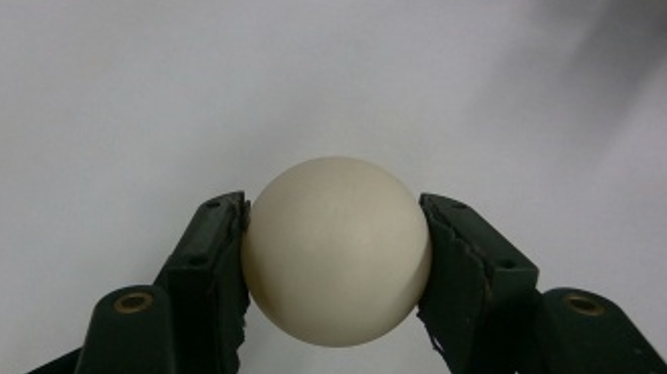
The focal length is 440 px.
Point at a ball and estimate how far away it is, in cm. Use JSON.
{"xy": [336, 239], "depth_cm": 7.1}
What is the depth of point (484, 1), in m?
0.270
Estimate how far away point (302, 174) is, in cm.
8.0
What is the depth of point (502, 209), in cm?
22.3
